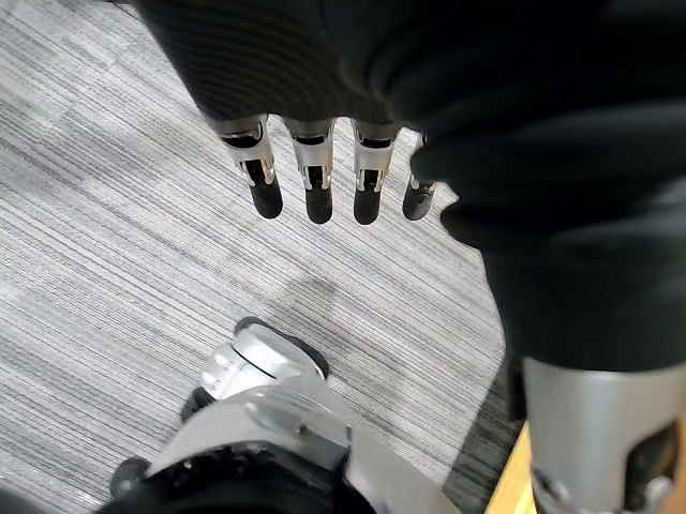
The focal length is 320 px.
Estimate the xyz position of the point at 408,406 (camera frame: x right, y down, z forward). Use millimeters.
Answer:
(105, 260, 609)

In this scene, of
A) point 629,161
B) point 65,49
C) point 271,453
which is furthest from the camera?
point 65,49

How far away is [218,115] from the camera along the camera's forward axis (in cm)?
9.0

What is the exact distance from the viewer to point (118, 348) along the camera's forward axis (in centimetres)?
50.9

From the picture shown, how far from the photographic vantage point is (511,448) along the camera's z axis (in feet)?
2.14

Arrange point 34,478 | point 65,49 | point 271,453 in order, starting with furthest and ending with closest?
point 65,49 > point 34,478 > point 271,453

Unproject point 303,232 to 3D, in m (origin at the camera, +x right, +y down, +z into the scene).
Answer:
(-0.090, -0.064, 0.595)

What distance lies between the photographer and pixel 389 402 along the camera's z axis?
1.972ft

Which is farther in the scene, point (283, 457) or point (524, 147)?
point (283, 457)

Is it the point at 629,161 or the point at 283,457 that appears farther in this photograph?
the point at 283,457

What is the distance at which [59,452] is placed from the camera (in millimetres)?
475

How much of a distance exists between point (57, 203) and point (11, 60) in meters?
0.25

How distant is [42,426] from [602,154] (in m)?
0.70

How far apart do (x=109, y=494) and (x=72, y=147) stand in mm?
542

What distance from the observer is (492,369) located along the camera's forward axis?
66.1 centimetres

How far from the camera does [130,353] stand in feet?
1.68

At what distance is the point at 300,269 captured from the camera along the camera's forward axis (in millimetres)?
586

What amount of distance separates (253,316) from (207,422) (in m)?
0.43

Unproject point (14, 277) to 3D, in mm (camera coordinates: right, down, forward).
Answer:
(-508, 15, 484)

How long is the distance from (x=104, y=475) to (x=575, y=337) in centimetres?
66.9

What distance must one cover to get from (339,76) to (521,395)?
0.07 metres

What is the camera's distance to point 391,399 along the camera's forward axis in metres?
0.60

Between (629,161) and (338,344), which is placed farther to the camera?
(338,344)
